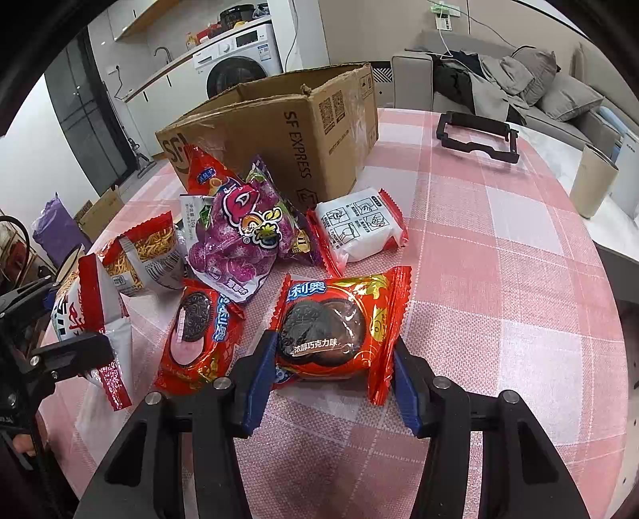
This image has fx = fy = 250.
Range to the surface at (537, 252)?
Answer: Around 14.6 cm.
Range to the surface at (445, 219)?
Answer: Around 17.3 cm.
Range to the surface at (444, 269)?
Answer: Around 14.8 cm.
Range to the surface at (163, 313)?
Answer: Around 16.1 cm.
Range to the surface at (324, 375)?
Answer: Around 10.1 cm.
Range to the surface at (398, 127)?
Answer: Around 29.3 cm.
